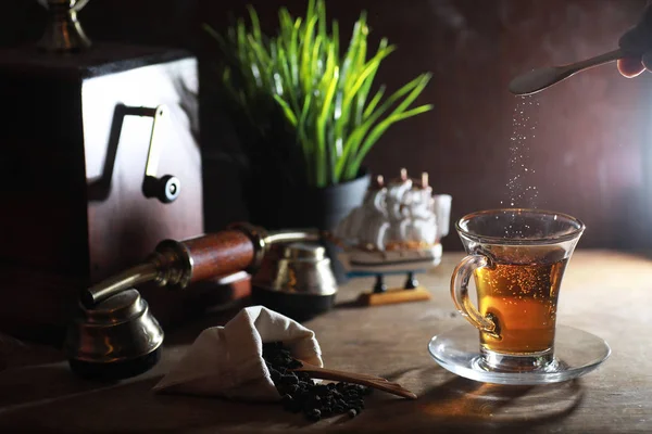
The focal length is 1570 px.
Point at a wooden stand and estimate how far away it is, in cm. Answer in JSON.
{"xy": [395, 293], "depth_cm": 125.0}
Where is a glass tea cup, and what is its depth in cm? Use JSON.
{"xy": [514, 284], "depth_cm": 106.6}
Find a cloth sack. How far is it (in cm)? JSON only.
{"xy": [240, 356], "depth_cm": 105.3}
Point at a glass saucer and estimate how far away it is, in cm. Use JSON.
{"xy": [565, 357], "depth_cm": 109.8}
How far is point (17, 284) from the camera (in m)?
1.179
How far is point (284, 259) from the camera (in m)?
1.212
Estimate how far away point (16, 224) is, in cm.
117.1
